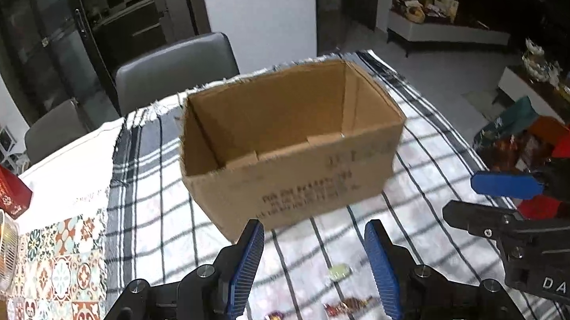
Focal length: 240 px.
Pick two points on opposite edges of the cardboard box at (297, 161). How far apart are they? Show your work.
True size ≈ 19.9 cm
Edges: (270, 73), (314, 215)
Size in the image = sqrt((314 - 270)^2 + (215 - 73)^2) = 149 px
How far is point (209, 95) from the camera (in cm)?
29.2
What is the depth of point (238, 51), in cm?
124.9
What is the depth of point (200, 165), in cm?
27.4
